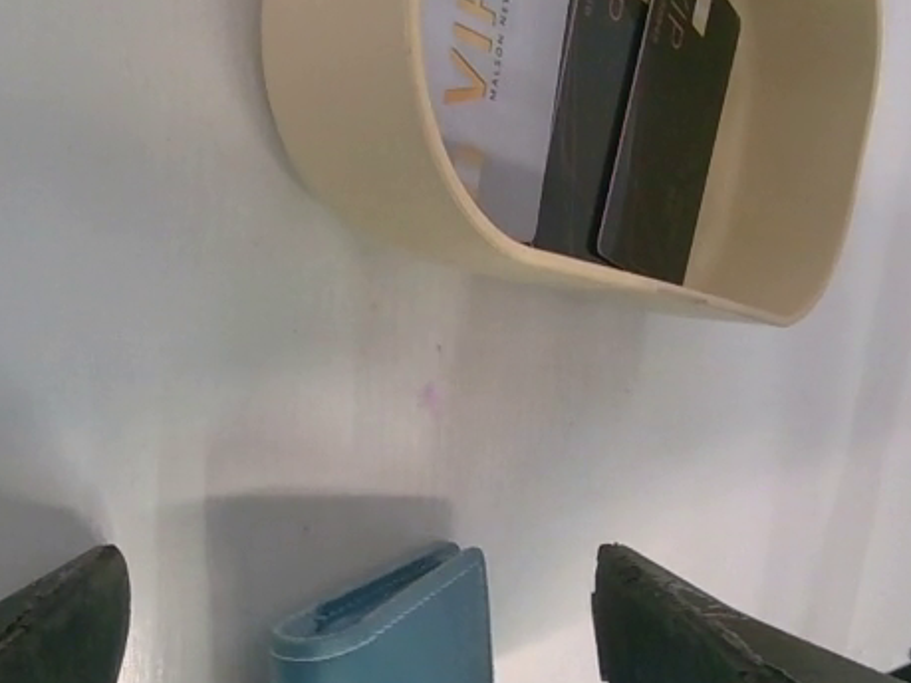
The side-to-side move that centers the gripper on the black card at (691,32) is 3.6 inches to the right.
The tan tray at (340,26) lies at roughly 5.0 inches from the camera.
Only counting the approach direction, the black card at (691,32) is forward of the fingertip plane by 6.2 inches.
